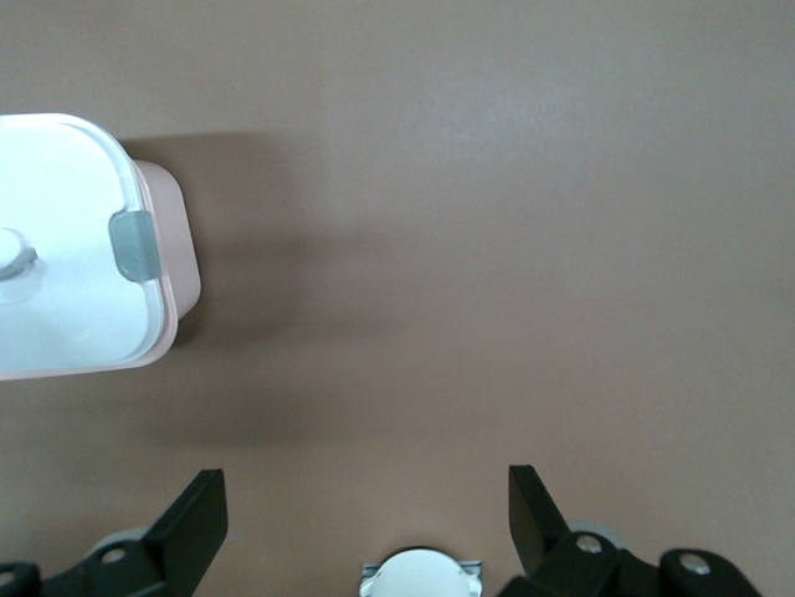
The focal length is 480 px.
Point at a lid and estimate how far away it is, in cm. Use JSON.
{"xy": [83, 305], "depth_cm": 48.1}
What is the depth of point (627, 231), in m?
0.602
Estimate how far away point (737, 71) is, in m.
0.550
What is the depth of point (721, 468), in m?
0.689
